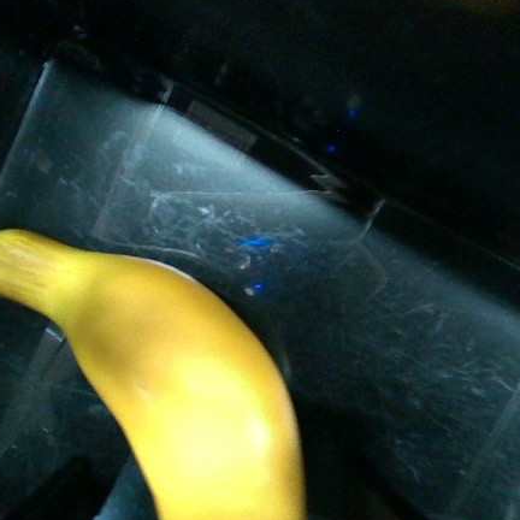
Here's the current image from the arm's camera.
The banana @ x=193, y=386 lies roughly 69 millimeters from the fingertips.
